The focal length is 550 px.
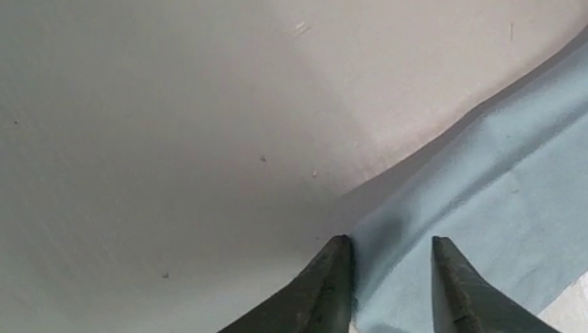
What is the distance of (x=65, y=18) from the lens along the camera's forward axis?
0.131 m

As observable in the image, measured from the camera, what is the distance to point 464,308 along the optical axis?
8.9 centimetres

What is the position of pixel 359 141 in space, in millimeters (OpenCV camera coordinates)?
(18, -7, 152)

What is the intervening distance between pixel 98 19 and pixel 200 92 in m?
0.026

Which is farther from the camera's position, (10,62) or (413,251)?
(413,251)

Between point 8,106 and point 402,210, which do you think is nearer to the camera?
point 8,106

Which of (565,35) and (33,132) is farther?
(565,35)

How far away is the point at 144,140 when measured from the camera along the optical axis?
0.453ft

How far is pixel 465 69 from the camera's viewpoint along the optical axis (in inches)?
6.22

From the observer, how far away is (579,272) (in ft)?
0.597

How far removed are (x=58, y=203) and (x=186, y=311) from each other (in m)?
0.040

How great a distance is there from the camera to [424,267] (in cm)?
16.2

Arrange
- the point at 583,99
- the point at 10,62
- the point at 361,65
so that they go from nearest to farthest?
1. the point at 10,62
2. the point at 361,65
3. the point at 583,99

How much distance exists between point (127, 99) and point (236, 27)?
30 mm

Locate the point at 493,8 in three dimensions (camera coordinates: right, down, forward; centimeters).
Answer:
(5.9, -4.7, 15.7)

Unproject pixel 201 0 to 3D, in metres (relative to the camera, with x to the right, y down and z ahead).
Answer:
(-0.021, -0.039, 0.137)

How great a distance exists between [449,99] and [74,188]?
10.0 cm

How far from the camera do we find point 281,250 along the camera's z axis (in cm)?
15.1

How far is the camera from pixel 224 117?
0.142 meters

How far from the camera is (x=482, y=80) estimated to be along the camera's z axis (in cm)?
16.0

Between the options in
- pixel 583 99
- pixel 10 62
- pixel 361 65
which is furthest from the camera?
pixel 583 99

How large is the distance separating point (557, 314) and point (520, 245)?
0.035 metres

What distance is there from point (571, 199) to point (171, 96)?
0.431ft
